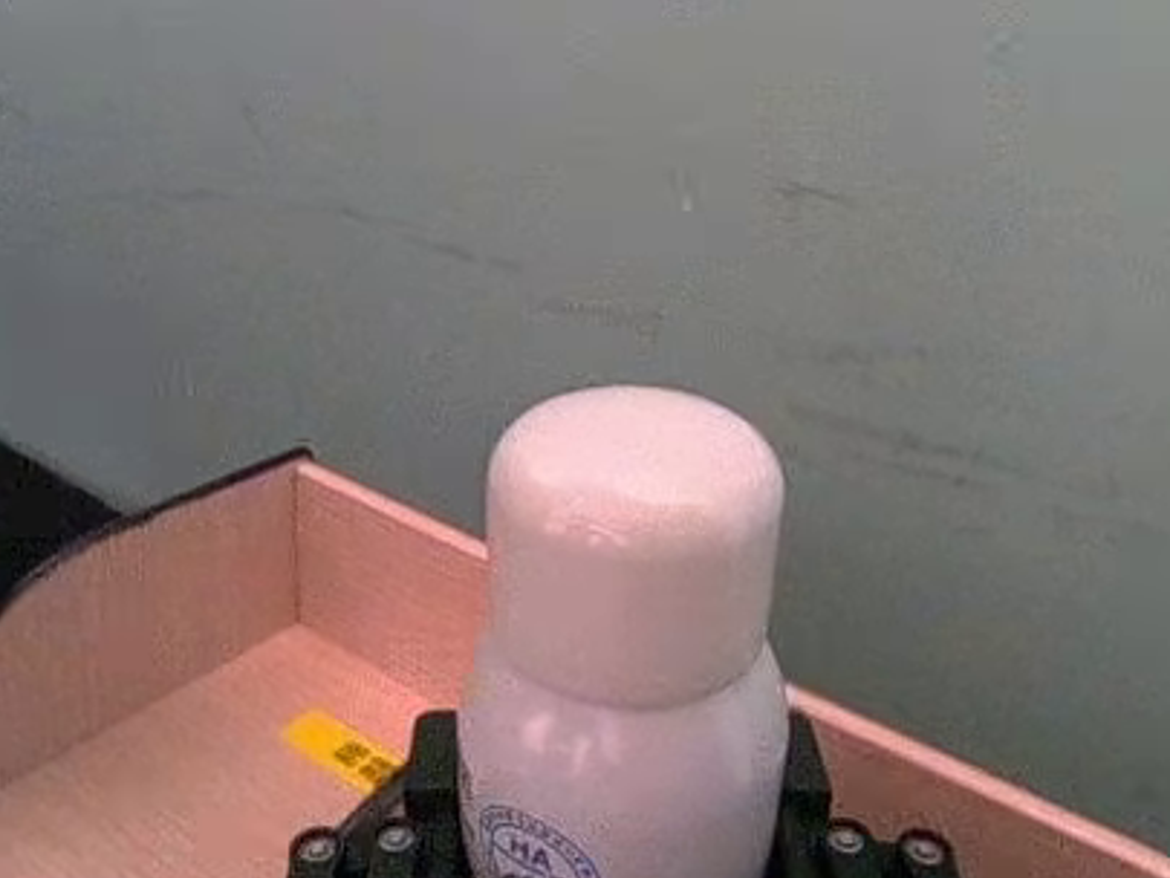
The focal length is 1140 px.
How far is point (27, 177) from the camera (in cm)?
53.4
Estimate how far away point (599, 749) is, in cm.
12.5
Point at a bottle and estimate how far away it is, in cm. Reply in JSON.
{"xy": [619, 720], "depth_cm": 12.4}
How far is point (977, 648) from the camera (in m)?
0.308
